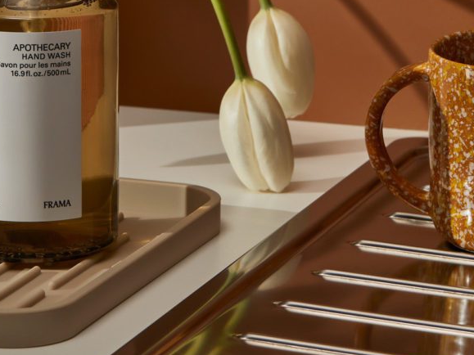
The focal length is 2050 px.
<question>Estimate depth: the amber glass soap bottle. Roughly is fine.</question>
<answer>Roughly 0.97 m from the viewpoint.</answer>
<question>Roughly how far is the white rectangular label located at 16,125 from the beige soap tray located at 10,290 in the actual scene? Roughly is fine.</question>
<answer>The distance is about 0.08 m.</answer>
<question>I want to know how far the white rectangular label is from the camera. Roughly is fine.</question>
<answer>About 0.97 m.</answer>
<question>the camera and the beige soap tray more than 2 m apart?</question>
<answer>no</answer>
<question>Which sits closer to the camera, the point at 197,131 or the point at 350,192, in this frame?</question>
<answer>the point at 350,192</answer>
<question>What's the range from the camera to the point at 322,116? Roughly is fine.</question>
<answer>I'd say 1.30 m.</answer>
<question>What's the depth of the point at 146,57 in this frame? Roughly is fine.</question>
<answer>It's about 1.34 m away.</answer>
